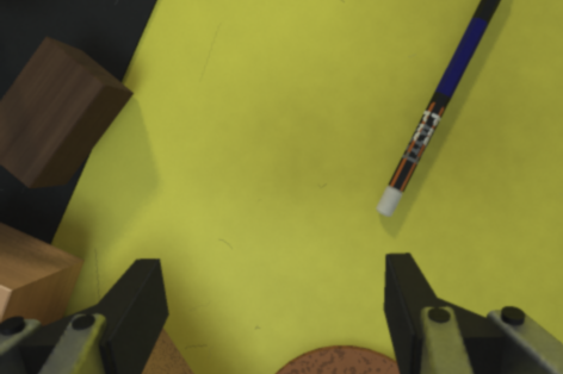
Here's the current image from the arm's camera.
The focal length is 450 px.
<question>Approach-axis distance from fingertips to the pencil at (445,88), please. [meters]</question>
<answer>0.088 meters.</answer>
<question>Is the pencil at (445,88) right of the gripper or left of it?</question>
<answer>Right.</answer>
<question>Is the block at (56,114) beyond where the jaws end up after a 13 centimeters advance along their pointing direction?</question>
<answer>No.</answer>
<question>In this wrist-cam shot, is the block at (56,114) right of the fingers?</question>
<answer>No.</answer>
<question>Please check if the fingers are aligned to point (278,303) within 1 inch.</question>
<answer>No.</answer>
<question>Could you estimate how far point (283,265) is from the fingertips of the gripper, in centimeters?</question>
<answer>8.6 centimeters.</answer>
